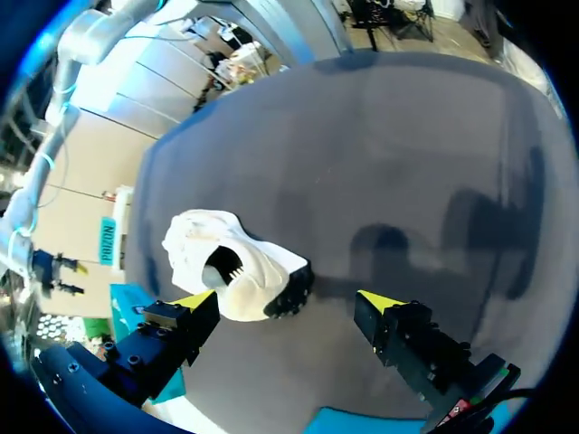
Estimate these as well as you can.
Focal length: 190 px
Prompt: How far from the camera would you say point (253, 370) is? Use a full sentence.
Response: Point (253, 370) appears at a camera distance of 0.260 metres.

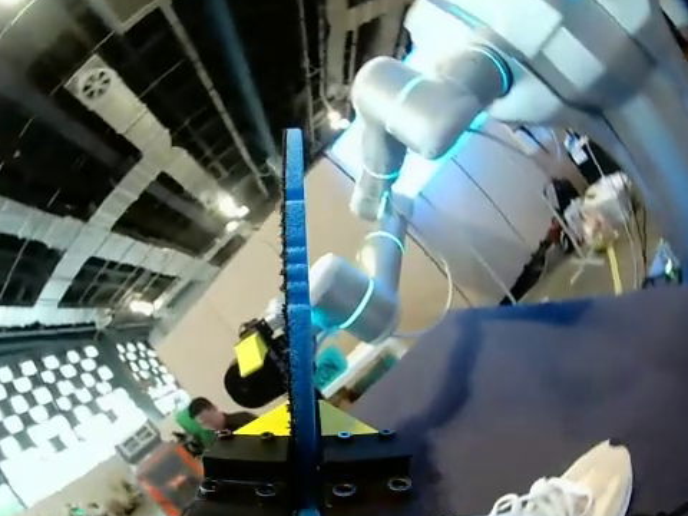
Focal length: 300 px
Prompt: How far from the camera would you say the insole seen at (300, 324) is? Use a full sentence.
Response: The insole seen at (300, 324) appears at a camera distance of 0.083 metres.

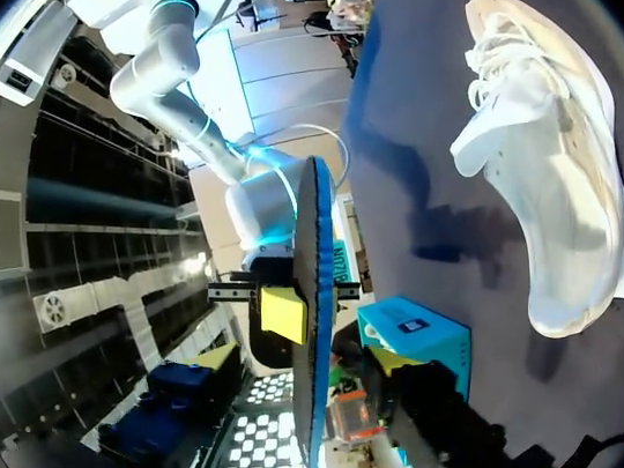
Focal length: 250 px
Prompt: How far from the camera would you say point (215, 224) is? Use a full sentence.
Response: Point (215, 224) appears at a camera distance of 2.181 metres.

